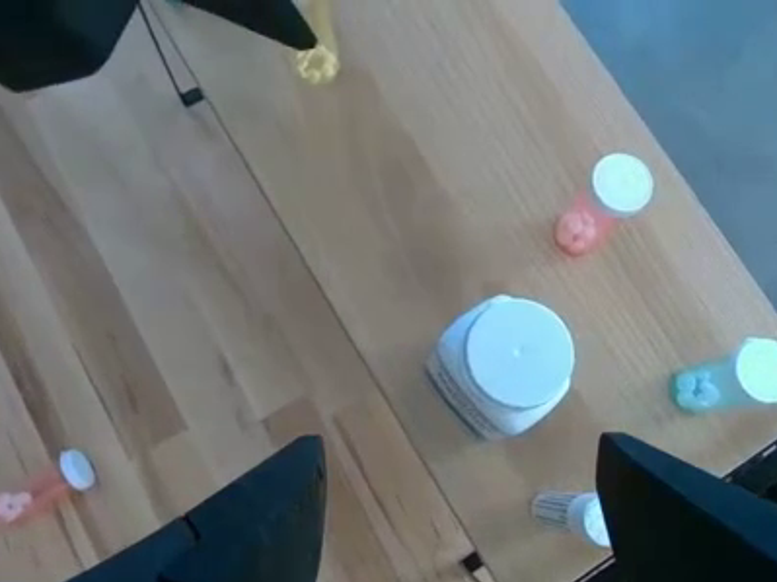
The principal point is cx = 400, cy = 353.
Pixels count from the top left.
<question>what's the x/y/z offset of the orange-pink bottle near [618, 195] from the fingertips in millimeters? camera axes: x right, y up, z backward</question>
<answer>(76, 84, -154)</answer>
